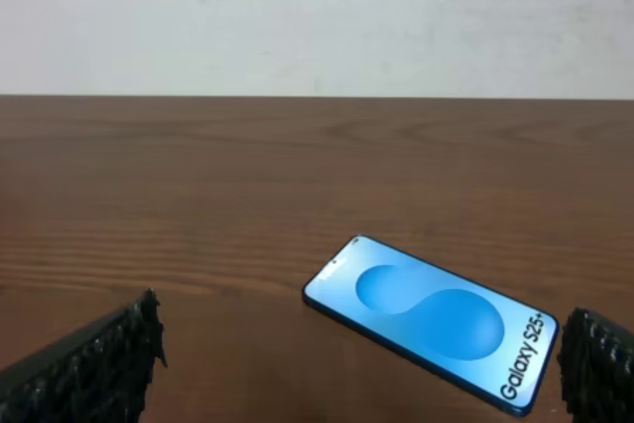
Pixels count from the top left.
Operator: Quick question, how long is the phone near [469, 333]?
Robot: 155 mm
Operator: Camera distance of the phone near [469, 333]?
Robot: 284 mm
